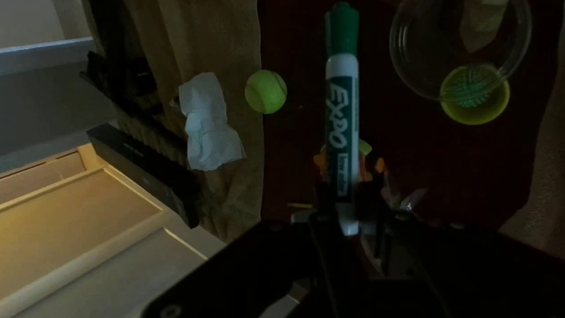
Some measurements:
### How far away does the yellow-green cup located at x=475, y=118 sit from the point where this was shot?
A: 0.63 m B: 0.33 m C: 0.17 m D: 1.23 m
B

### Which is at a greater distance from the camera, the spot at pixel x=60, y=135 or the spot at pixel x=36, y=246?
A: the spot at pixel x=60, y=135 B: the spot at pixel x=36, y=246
B

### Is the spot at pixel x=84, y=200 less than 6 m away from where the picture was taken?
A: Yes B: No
A

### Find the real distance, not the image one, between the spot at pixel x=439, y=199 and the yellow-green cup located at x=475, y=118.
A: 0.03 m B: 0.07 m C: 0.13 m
C

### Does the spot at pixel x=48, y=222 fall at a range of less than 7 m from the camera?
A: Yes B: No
A

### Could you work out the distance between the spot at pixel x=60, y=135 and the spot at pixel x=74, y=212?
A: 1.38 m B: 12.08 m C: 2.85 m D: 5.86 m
A

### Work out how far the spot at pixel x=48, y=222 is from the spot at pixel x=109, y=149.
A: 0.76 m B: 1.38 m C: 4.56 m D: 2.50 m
D

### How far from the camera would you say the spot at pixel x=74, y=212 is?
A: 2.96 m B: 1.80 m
A

